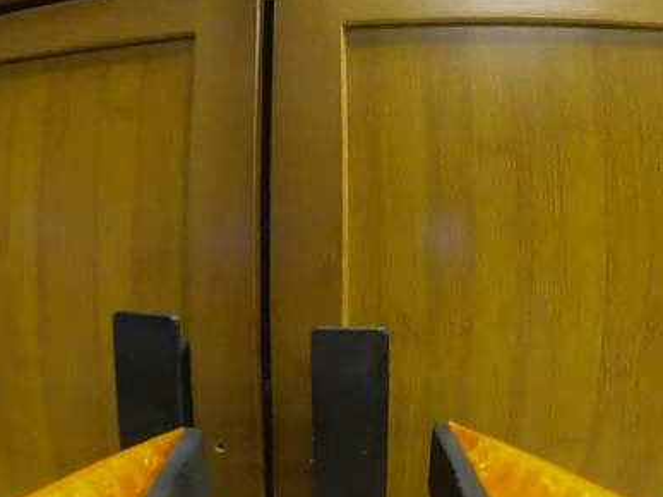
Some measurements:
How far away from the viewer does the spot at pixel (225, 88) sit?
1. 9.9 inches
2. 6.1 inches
1
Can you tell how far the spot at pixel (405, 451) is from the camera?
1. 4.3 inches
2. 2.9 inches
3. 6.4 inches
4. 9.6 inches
4
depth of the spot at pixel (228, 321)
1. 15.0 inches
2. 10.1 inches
2
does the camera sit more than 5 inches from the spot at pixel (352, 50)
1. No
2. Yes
2
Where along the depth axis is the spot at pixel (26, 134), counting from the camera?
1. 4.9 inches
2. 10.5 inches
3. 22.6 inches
2
